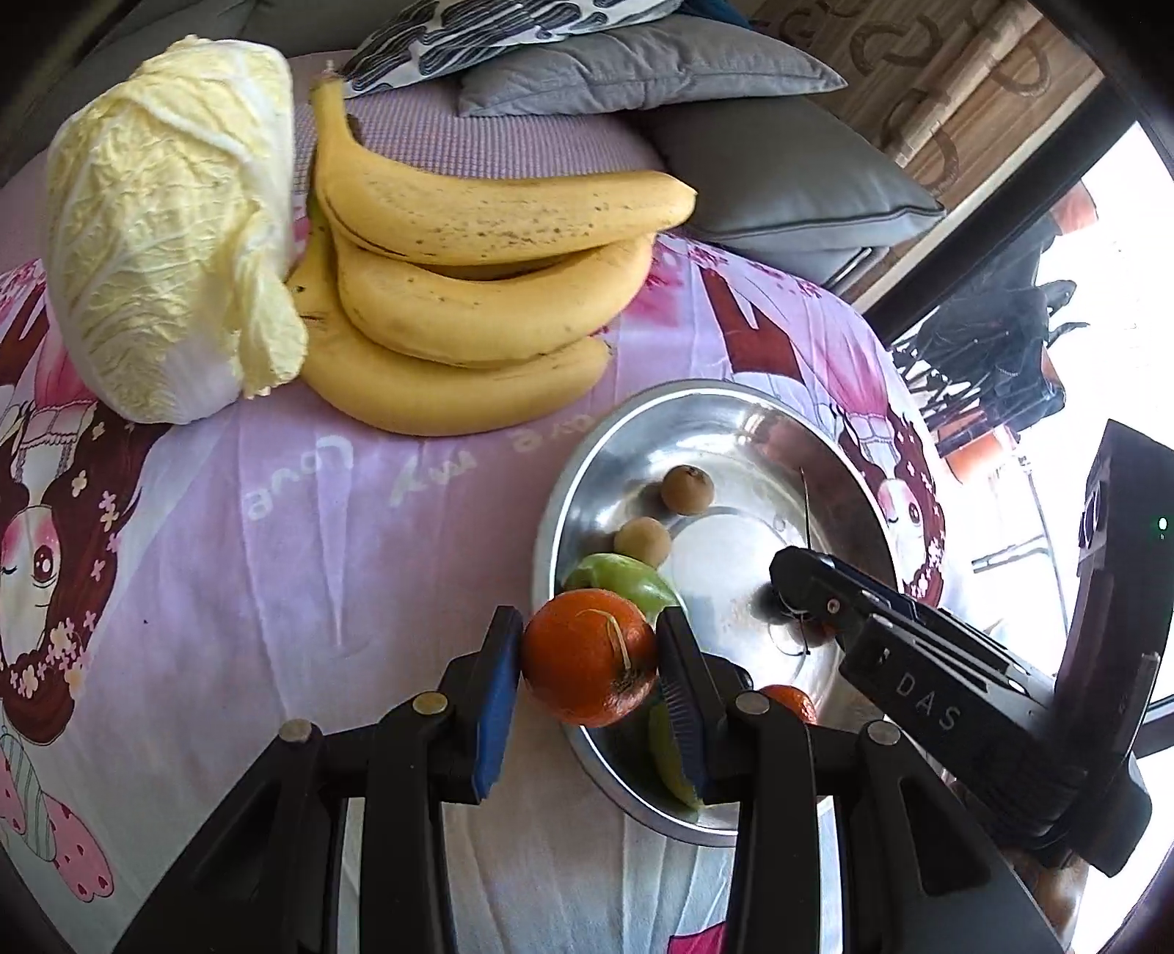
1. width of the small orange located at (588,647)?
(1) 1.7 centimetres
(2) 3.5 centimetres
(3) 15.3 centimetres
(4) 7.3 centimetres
2
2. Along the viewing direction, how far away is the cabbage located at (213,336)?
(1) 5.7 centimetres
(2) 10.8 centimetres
2
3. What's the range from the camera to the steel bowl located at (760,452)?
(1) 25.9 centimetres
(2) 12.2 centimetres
1
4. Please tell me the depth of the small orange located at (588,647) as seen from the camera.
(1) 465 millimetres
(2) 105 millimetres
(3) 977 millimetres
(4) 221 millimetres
2
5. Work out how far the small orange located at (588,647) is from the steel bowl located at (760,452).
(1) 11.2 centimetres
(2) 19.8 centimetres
2
